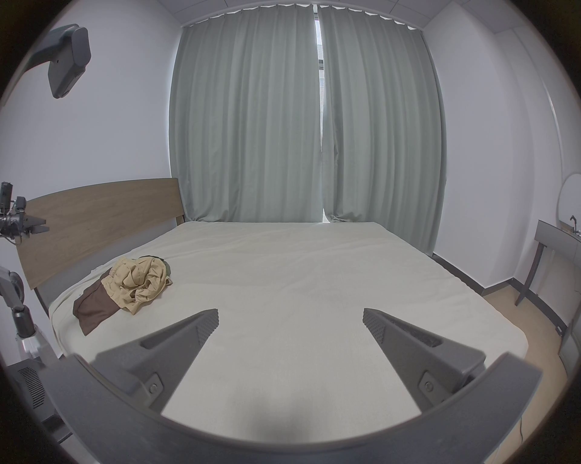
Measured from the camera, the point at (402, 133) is 111 cm away.
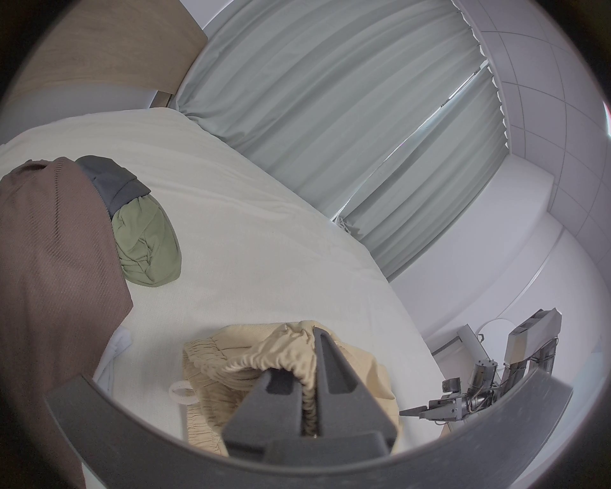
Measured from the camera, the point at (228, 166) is 62 cm away.
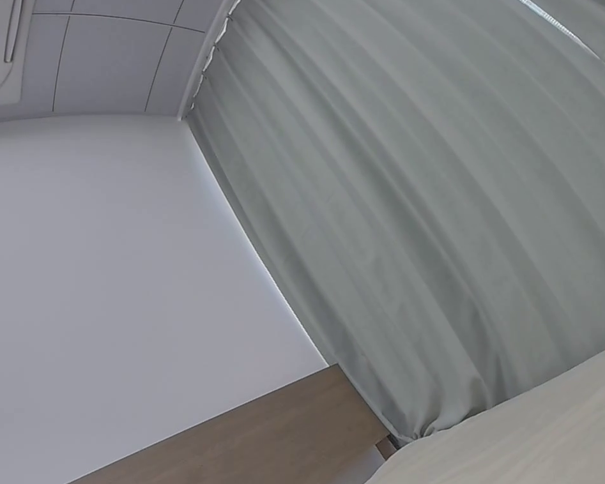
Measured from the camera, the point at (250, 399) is 122 cm away.
